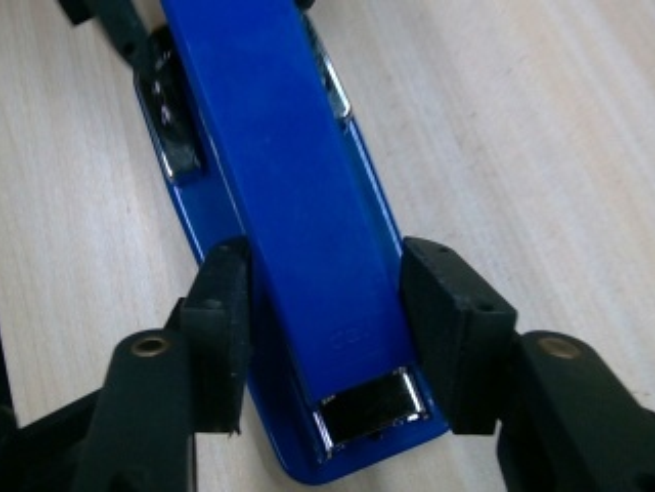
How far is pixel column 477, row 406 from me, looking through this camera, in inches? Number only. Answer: 3
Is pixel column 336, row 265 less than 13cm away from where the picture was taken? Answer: Yes.
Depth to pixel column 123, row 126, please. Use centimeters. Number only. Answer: 14
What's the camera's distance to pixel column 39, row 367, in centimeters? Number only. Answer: 12
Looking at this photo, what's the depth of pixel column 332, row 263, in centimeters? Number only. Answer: 9
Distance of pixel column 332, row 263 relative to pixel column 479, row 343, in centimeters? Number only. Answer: 3
